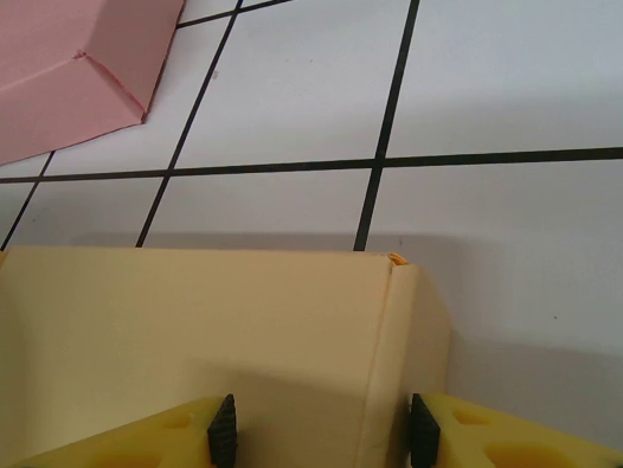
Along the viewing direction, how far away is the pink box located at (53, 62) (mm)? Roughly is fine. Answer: about 214 mm
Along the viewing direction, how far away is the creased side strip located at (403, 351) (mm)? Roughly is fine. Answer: about 88 mm
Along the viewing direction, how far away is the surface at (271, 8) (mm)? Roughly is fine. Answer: about 235 mm
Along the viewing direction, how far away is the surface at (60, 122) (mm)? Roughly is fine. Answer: about 242 mm
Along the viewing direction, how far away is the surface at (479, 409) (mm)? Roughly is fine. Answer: about 80 mm
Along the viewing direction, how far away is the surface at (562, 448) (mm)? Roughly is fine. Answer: about 66 mm
